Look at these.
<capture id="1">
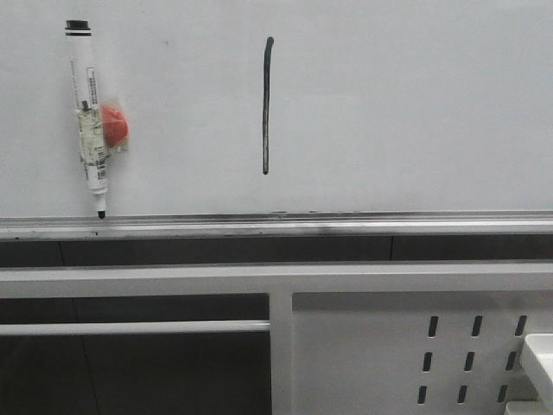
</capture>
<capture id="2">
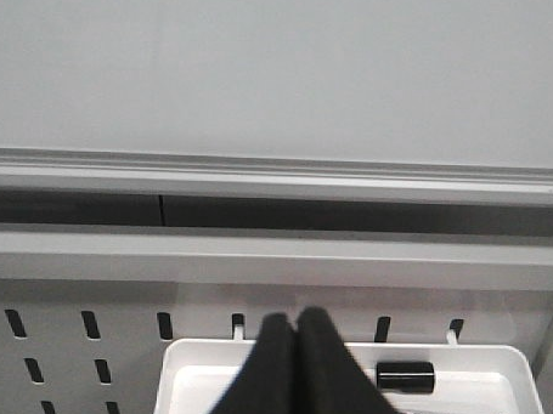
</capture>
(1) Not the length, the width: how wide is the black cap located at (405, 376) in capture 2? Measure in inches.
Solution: 0.7 inches
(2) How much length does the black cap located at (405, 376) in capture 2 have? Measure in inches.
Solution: 1.3 inches
